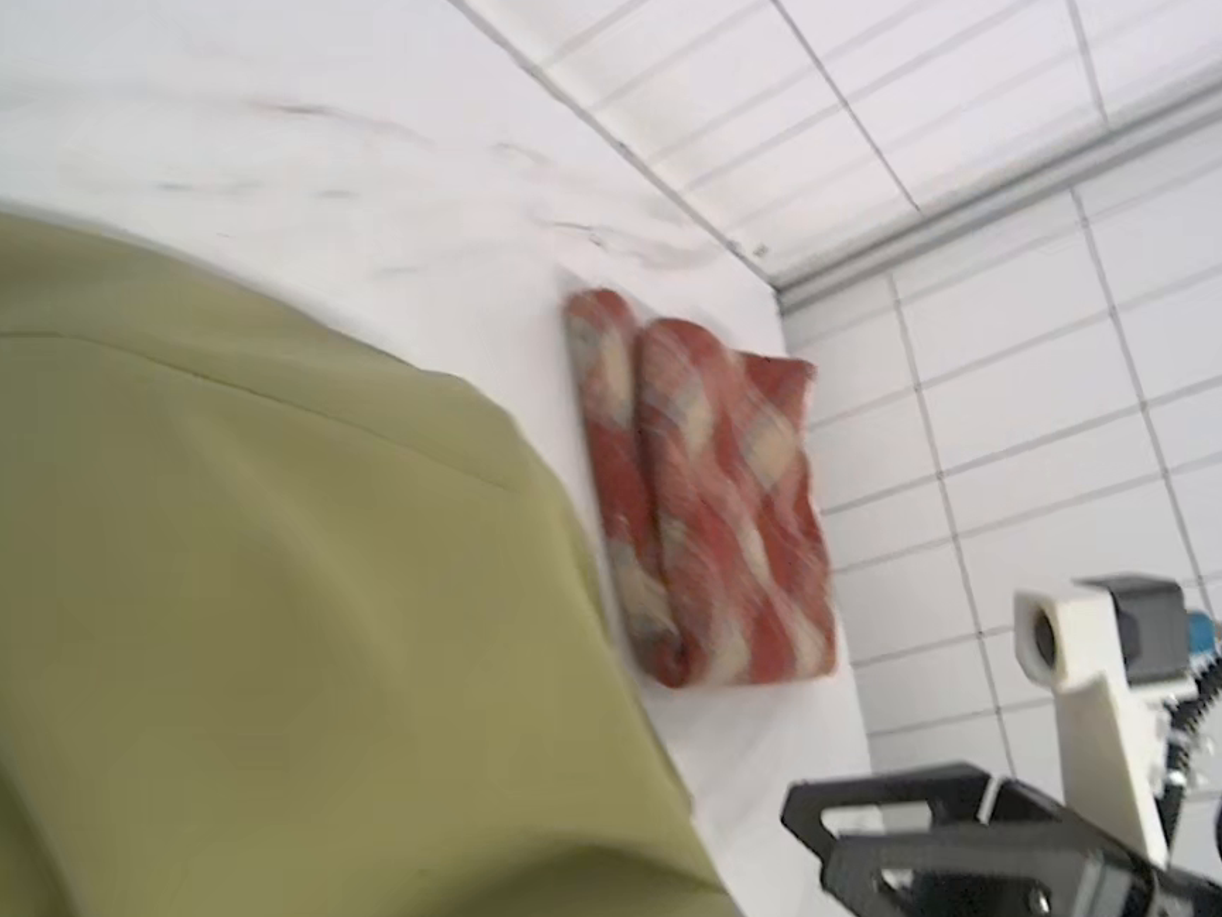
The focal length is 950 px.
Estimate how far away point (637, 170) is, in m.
0.732
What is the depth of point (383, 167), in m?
0.452
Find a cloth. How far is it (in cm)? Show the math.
Location: (690, 410)
Edges: (688, 322), (718, 682)
Span in the image = √((718 − 688)² + (682 − 322)²) = 361 px
Real span ≈ 20.5 cm
Distance = focal length × real span ÷ span in the image = 950 × 20.5 ÷ 361 = 53.9 cm
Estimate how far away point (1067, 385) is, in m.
0.792
